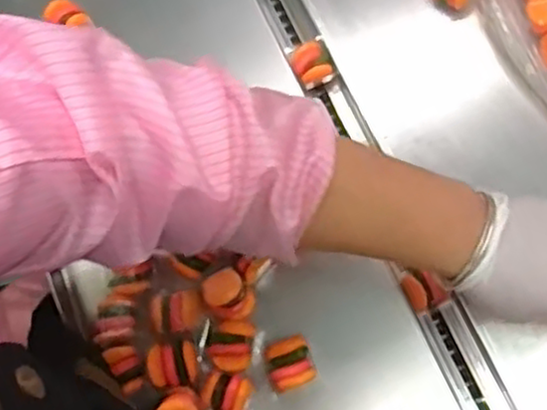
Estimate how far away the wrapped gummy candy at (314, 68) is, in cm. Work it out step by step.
Opposite edges: (301, 43), (323, 86)
Actual size ≈ 4.0 cm
Apparent size = √((323 − 301)² + (86 − 43)²) = 48 px
Focal length ≈ 690 px
Distance from the camera = focal length × actual size ÷ apparent size = 690 × 4.0 ÷ 48 = 57.5 cm
